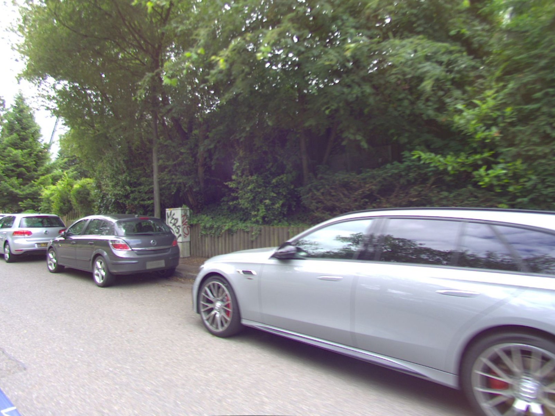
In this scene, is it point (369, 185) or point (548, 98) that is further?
point (369, 185)

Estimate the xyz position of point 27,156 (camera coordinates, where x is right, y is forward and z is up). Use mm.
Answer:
(-17682, 23354, 3550)

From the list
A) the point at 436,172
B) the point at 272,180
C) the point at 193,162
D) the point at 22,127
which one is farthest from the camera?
the point at 22,127

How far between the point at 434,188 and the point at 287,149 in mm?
4018

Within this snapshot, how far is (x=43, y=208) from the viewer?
21906mm

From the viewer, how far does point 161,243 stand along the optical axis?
713 cm

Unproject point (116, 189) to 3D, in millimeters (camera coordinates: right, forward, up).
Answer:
(-5709, 11924, 637)

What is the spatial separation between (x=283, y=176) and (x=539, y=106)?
5213 millimetres

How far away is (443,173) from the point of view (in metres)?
6.04

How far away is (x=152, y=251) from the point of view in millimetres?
6943

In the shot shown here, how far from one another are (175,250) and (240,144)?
14.9ft

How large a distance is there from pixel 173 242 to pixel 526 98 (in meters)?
6.74

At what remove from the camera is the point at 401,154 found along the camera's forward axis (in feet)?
32.0

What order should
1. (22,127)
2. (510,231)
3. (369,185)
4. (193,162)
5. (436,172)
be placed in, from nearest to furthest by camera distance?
(510,231) → (436,172) → (369,185) → (193,162) → (22,127)

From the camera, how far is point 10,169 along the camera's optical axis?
2213 centimetres

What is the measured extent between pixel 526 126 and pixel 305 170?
4.89 meters

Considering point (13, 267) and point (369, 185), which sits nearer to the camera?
point (369, 185)

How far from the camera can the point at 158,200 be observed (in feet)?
41.5

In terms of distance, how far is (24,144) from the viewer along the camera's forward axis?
2323 centimetres

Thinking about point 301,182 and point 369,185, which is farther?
point 301,182

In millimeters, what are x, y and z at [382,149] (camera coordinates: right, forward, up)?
(2966, 10052, 1604)

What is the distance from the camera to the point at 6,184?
21346 millimetres

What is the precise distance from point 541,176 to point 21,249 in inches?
479
